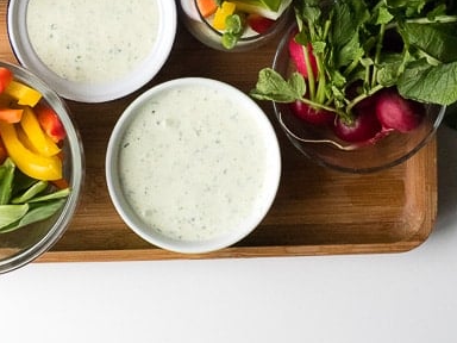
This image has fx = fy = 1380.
range to the glass bowl of radishes at (x=354, y=126) ... 0.807 m
point (x=44, y=93) distance from lens ... 0.792 m
lens-to-glass bowl at (x=1, y=242) distance ... 0.791 m
the white ceramic bowl at (x=193, y=166) camera distance ... 0.819 m
straight-line distance the glass bowl of radishes at (x=354, y=126) to the white ceramic bowl at (x=193, y=166) ... 0.098 m
point (x=198, y=176) depth estimate ... 0.819 m
estimated depth of point (x=454, y=273) ... 0.891 m
point (x=299, y=91) camera distance ... 0.793 m
